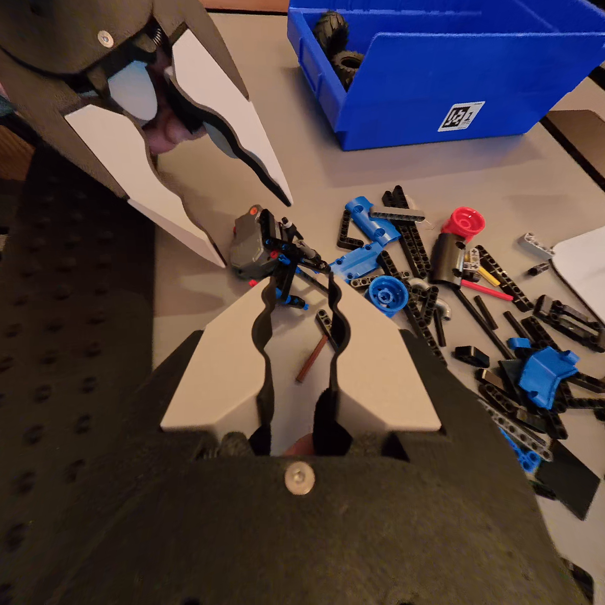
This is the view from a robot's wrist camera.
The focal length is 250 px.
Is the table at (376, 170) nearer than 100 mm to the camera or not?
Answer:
No.
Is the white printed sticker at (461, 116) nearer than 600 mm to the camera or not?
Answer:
Yes.
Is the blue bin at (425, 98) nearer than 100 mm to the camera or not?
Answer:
No.
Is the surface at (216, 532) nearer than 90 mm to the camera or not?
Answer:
Yes.
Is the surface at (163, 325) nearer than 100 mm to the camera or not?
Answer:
No.
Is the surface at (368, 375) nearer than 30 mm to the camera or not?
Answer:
No.
